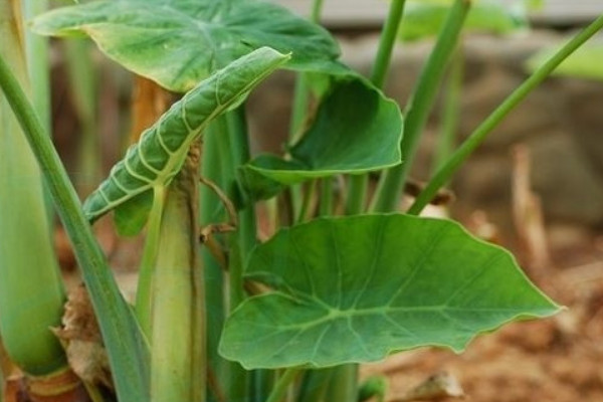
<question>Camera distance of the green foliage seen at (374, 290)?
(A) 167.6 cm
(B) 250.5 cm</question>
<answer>A</answer>
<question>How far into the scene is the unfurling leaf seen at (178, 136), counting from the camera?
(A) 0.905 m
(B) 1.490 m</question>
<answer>B</answer>
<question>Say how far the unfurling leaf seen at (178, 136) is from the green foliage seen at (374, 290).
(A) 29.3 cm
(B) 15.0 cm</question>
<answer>A</answer>
